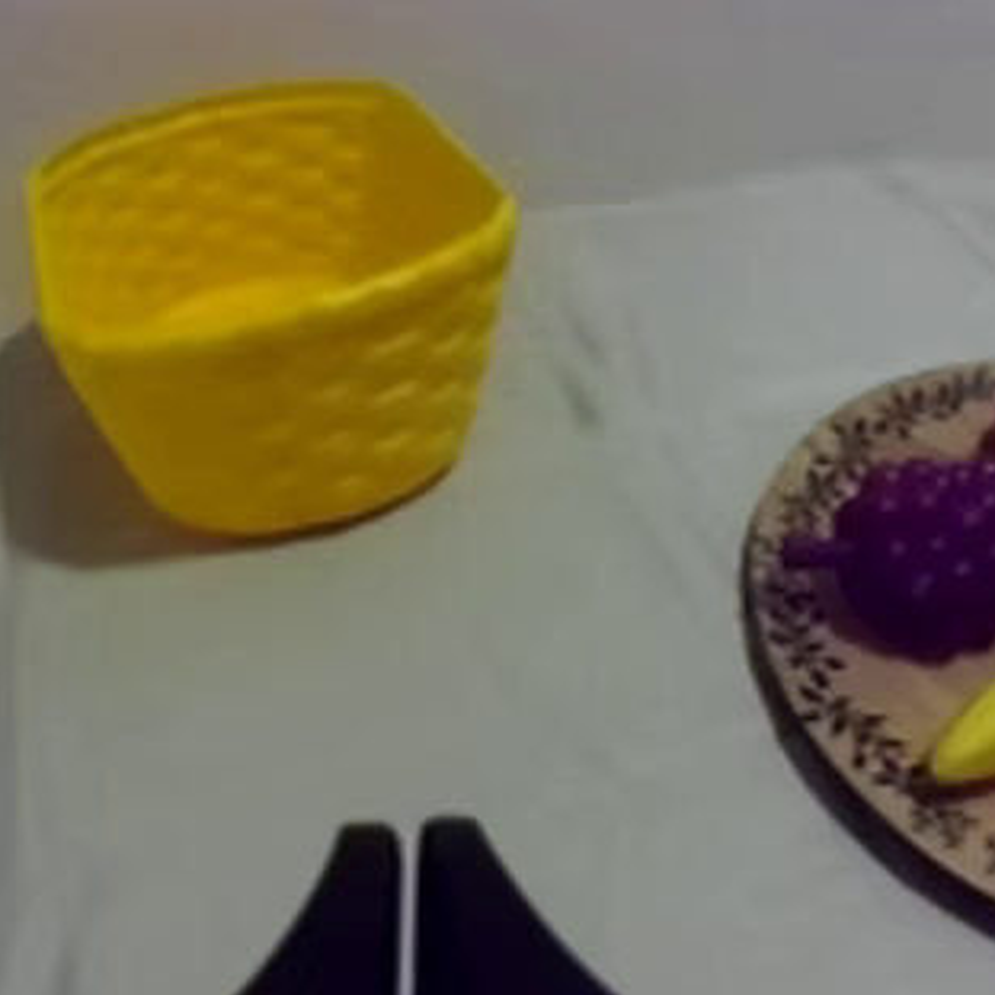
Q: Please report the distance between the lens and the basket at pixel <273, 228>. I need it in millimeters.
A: 639 millimeters
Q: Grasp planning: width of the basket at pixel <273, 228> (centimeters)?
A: 17.1 centimeters
